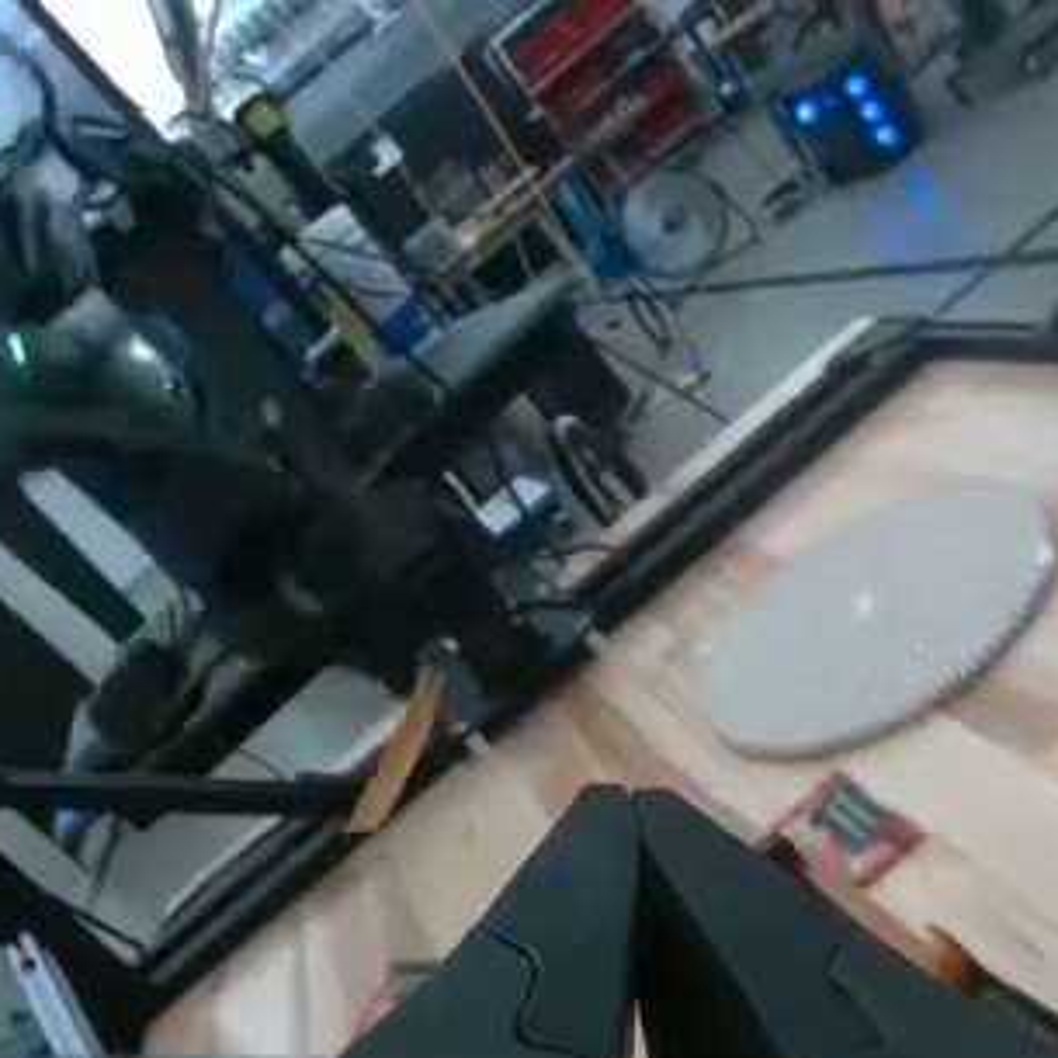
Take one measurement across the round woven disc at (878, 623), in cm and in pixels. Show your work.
True size ≈ 19.0 cm
Opposite edges: (714, 726), (1049, 517)
Apparent size = √((1049 − 714)² + (726 − 517)²) = 395 px
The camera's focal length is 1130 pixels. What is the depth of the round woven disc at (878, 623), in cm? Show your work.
Distance from the camera = focal length × true size / apparent size = 1130 × 19.0 / 395 = 54.4 cm
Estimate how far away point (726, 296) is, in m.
4.641
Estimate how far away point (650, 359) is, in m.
4.211
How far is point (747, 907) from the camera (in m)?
0.079
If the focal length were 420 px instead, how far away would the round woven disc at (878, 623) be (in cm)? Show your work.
Distance from the camera = focal length × true size / apparent size = 420 × 19.0 / 395 = 20.2 cm
